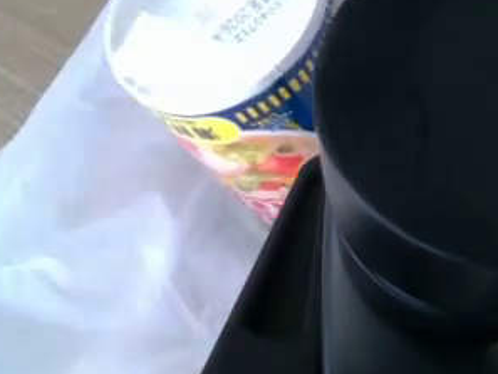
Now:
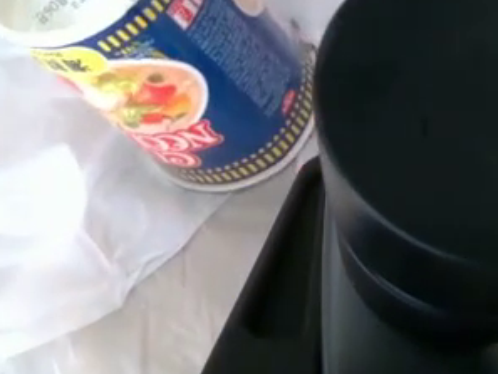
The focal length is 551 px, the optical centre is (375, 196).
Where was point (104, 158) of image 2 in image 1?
[197, 208]
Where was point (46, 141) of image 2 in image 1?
[141, 190]
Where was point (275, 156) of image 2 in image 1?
hidden
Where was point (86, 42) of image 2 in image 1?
[223, 113]
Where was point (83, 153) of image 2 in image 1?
[176, 203]
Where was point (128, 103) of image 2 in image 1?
[249, 170]
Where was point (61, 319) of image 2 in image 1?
out of view
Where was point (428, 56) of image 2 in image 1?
on the gripper
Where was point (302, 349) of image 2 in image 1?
on the gripper
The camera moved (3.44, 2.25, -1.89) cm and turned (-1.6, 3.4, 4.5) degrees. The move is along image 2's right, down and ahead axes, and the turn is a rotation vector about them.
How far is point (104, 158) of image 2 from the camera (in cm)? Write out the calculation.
Match in image 1: (197, 208)
Lens distortion: small
Without the rotation = (197, 208) rotated by (1.6, -3.4, -4.5) degrees = (161, 208)
Shift in x = 161 - 104 = 57 px
Pixels from centre = 161 - 375 = -214 px
Depth = (focal length × move right - pixels from centre × move ahead) / shift = (551 × 3.44 - (-214) × (-1.89)) / 57 = (1895.44 - 404.46) / 57 = 1490.98 / 57 = 26.2 cm
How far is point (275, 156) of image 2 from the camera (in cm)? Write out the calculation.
Match in image 1: hidden, so can't triangulate
Estimated depth ≈ 23.4 cm
